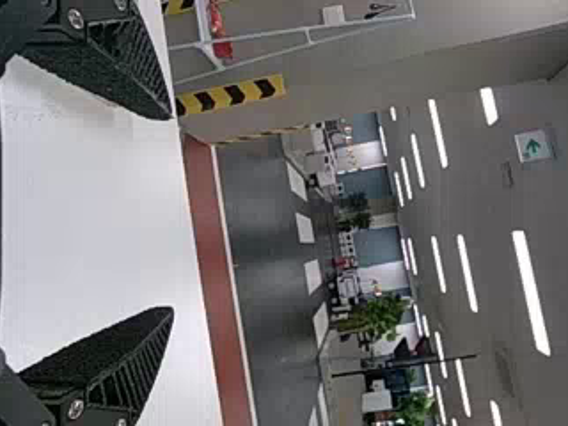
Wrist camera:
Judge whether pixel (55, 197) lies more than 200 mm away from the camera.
Yes

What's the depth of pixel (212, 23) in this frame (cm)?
Estimated at 214.8 cm.

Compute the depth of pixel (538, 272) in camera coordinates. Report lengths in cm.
Depth: 347.5 cm.

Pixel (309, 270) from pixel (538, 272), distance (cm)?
~425.9 cm

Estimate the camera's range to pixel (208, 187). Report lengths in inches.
It's roughly 125.5 in from the lens.

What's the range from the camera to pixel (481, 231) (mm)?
That's 5045 mm.

